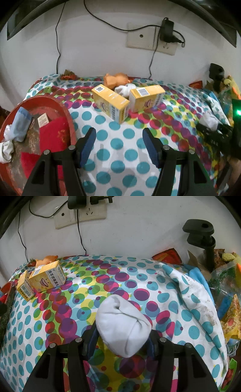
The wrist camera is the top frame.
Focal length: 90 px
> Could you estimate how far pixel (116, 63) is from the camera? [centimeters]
It's about 30.3 cm away.
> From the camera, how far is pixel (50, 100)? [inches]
Estimated at 7.9 in.
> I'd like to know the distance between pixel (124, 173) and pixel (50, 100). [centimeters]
Roughly 24.3 cm.
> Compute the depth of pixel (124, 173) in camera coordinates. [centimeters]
That's 12.6 cm.
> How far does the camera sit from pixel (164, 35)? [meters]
It's roughly 0.177 m from the lens.
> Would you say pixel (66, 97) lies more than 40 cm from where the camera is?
no
